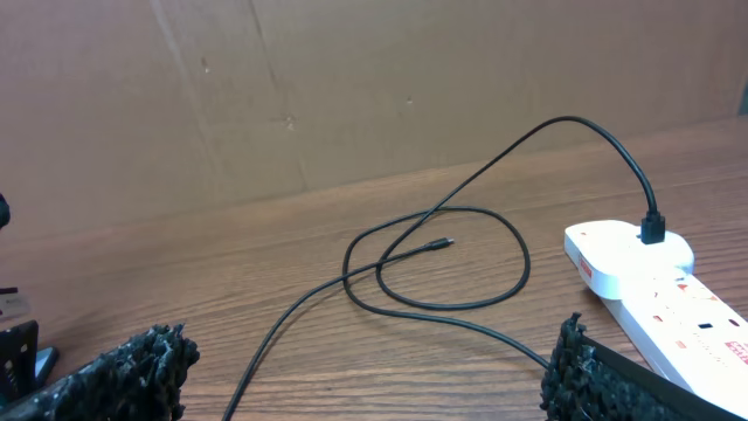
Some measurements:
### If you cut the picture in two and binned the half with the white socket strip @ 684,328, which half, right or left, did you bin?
Right

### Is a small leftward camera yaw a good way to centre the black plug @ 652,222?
No

